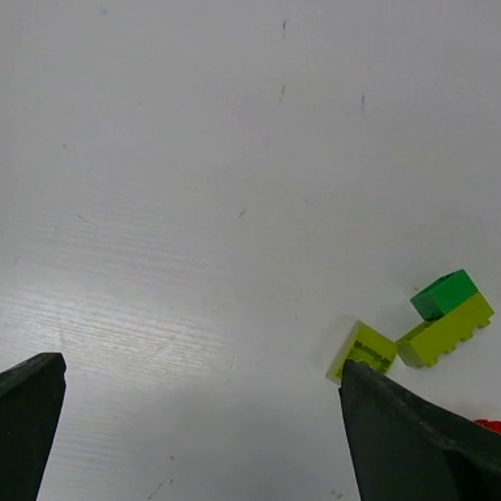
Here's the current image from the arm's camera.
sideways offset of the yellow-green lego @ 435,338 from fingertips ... 15 cm to the right
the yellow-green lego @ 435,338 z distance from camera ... 35 cm
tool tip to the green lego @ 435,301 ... 25 cm
